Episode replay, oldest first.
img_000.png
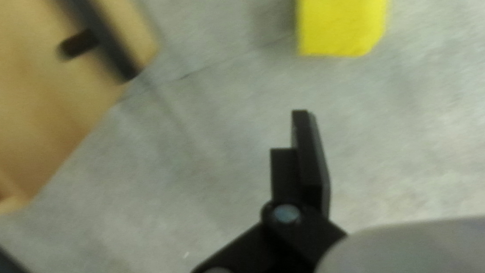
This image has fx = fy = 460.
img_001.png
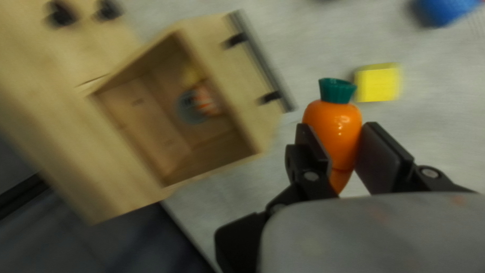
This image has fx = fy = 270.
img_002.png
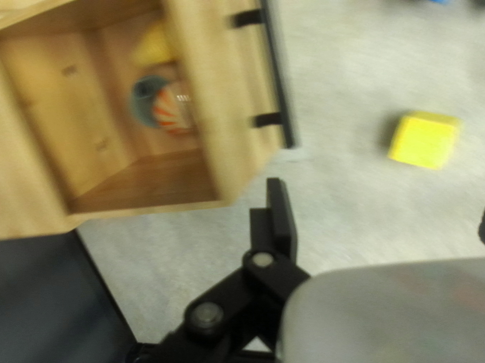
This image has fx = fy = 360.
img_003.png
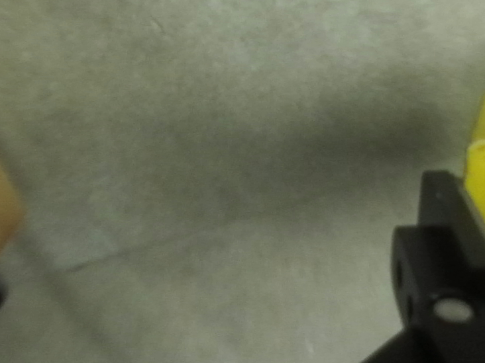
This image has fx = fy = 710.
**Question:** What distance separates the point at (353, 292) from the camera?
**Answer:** around 23.0 cm

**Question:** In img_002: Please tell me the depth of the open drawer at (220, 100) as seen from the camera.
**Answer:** around 23.6 cm

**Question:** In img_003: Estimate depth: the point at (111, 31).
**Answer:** around 19.3 cm

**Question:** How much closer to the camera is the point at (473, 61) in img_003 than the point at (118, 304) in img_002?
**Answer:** 43.2 cm

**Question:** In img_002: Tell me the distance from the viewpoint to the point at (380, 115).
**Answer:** around 32.8 cm

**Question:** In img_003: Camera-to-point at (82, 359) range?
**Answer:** around 26.2 cm

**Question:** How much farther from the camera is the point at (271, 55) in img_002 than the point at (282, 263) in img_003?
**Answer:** 3.9 cm

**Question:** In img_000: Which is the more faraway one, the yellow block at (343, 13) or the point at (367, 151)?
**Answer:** the point at (367, 151)

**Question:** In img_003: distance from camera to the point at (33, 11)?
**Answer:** around 19.3 cm

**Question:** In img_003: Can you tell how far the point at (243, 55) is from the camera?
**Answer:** around 19.1 cm

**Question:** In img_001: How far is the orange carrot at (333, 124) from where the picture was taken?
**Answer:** around 14.6 cm

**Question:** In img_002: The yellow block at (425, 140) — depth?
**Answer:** around 29.6 cm

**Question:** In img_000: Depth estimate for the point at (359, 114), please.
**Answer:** around 31.3 cm

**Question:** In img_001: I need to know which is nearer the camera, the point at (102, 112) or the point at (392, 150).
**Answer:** the point at (392, 150)

